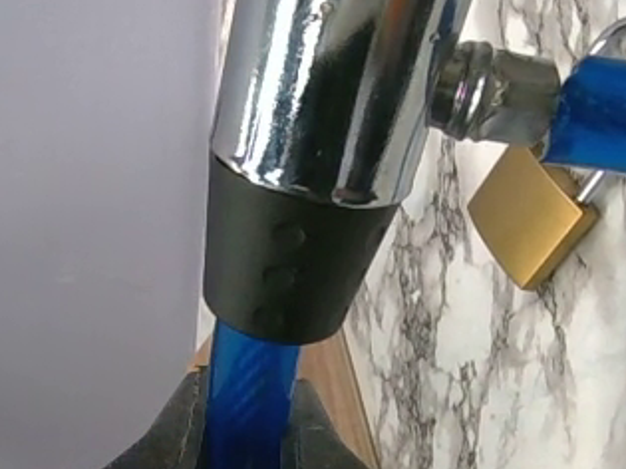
1. Which is the closer of the two, the point at 398,72 or the point at 587,366?
(A) the point at 398,72 (B) the point at 587,366
(A)
2. What distance is the point at 28,72 from the camera at?
(A) 65.0 cm (B) 33.1 cm
(A)
3. Which has the larger depth value, the point at 156,273 or the point at 452,154?
(A) the point at 452,154 (B) the point at 156,273
(B)
4. Camera distance of the point at 346,124?
(A) 33.4 cm (B) 16.6 cm (C) 67.4 cm (D) 8.2 cm
(D)
